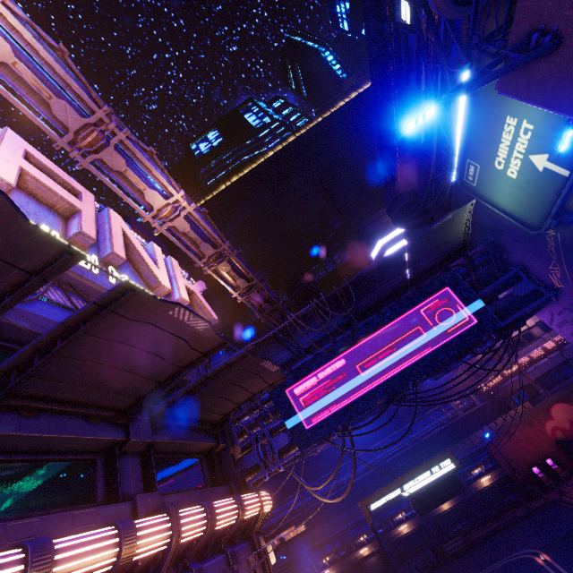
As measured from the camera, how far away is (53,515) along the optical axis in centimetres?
616

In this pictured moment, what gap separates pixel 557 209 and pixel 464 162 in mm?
5375

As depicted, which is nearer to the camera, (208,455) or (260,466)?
(208,455)

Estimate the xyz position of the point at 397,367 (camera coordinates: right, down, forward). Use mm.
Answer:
(6736, 4896, 17312)

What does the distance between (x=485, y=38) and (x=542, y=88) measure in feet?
7.73

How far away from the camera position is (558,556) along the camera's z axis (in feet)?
57.4

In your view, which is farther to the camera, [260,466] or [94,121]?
[260,466]

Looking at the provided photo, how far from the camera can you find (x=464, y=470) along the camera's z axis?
3145 centimetres

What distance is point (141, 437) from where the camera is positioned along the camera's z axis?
924 cm

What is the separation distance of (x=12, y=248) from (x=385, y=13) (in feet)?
152

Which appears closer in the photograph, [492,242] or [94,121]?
[94,121]

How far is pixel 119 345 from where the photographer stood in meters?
7.15

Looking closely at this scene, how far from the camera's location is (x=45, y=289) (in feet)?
28.7

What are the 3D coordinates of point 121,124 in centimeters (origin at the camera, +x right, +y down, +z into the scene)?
(-844, -830, 1464)

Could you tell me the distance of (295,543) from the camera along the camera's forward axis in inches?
1331

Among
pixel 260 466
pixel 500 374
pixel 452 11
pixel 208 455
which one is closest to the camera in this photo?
pixel 452 11

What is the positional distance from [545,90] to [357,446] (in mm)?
52793

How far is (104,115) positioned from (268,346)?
13.8 metres

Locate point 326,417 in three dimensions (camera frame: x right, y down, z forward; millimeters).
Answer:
(2440, 8033, 17547)

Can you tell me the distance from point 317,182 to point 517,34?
76796mm

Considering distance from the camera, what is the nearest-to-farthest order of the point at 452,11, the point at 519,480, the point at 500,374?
1. the point at 452,11
2. the point at 519,480
3. the point at 500,374

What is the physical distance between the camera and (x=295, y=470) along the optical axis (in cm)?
4803

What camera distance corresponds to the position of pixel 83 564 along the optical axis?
5445mm
